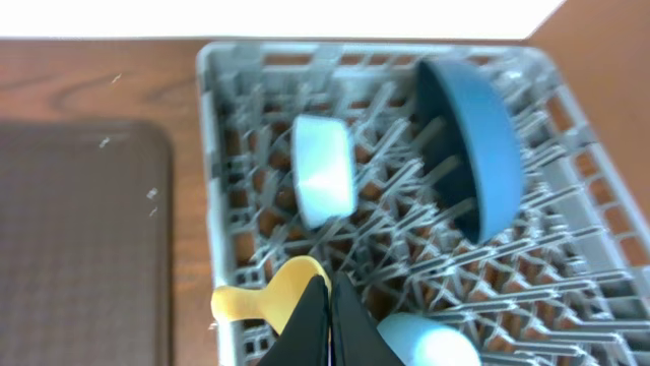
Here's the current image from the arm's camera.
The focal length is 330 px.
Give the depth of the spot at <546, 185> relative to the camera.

48.2cm

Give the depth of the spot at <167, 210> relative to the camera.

36.9cm

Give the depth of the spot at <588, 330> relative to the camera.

39.7cm

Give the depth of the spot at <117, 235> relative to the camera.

35.0cm

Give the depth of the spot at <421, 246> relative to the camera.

40.7cm

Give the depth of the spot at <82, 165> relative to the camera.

37.2cm

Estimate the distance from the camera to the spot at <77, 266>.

33.0cm

